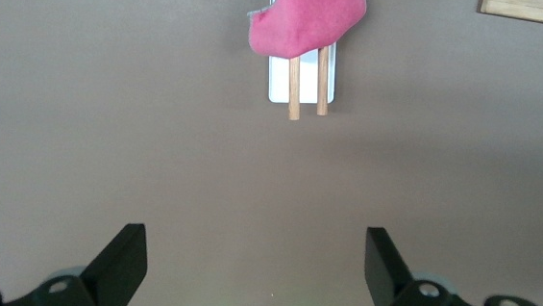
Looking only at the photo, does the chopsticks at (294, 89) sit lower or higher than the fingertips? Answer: higher
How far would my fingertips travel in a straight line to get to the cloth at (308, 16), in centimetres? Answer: 35.8 cm
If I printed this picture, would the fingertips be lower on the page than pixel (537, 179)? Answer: yes
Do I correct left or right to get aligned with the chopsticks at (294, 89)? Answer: right
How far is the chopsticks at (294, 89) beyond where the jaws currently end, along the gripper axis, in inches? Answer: 13.1 in
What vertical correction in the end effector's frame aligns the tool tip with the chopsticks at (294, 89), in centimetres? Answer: 5.6 cm up
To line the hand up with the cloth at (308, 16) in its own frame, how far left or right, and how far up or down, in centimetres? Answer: 4.5 cm right and 14.9 cm up
